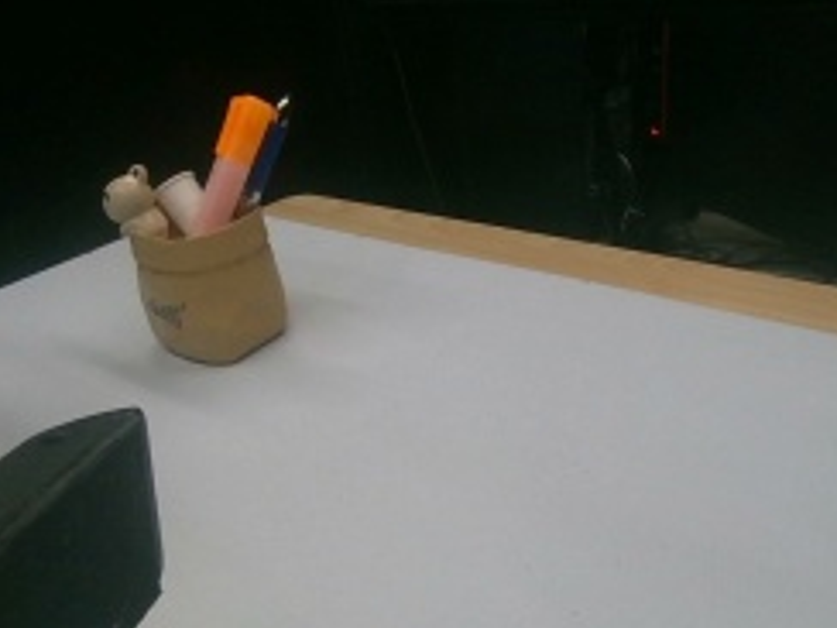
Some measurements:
Q1. Is the pen pot located at (210, 279) small enough across to fit a 2 inches opening?
A1. no

Q2. please estimate depth for the pen pot located at (210, 279)
A2. 15.8 inches

